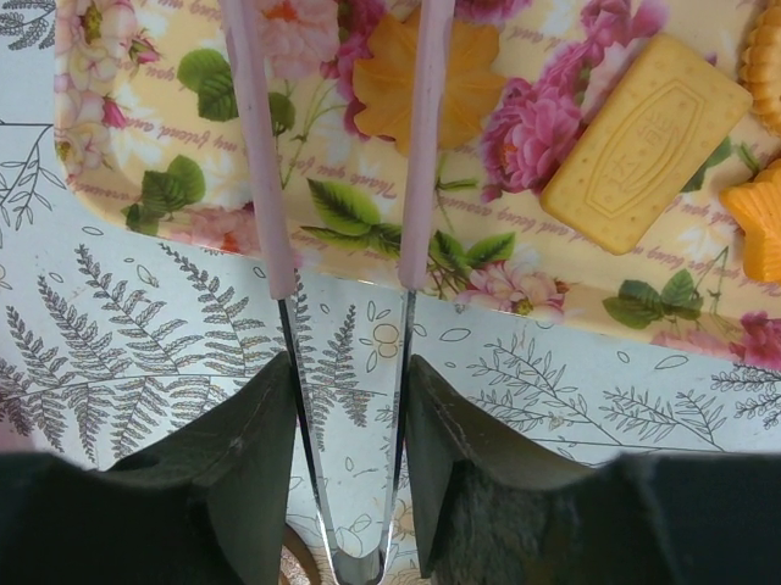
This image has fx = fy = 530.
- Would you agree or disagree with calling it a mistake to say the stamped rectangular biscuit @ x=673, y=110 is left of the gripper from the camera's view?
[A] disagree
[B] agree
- [B] agree
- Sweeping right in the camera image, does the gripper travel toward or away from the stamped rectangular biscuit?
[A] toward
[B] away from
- [A] toward
